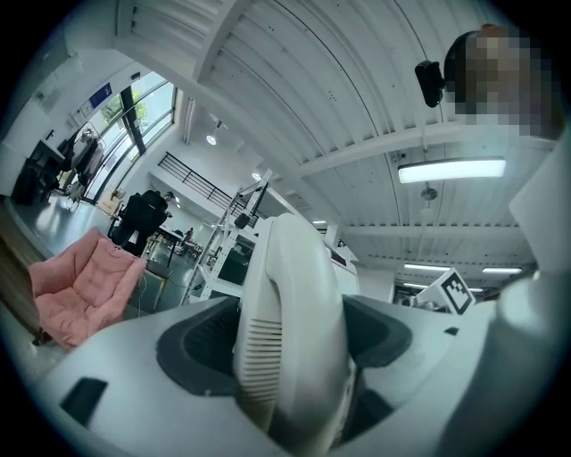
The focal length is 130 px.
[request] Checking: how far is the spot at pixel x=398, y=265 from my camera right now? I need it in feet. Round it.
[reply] 12
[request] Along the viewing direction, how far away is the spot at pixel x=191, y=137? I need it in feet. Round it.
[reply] 17
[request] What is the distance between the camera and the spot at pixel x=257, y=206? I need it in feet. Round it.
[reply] 3
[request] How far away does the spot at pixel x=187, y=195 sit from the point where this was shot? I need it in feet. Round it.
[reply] 18
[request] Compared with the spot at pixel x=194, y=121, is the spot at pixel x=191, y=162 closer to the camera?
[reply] No.
